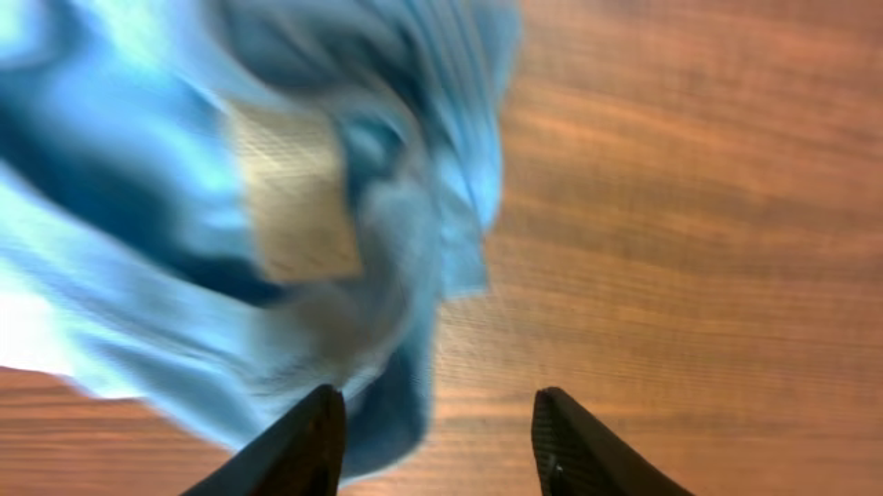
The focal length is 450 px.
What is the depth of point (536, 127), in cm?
15.8
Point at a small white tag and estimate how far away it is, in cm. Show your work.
Position in the image: (290, 159)
Endpoints: (279, 112), (315, 278)
Apparent size = √((315 − 279)² + (278 − 112)²) = 170 px
Real size ≈ 6.1 cm
Distance from the camera = focal length × real size ÷ apparent size = 450 × 6.1 ÷ 170 = 16.1 cm
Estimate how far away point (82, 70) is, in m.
0.14
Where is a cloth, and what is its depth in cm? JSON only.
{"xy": [145, 312], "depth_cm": 17.2}
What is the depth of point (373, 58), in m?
0.14
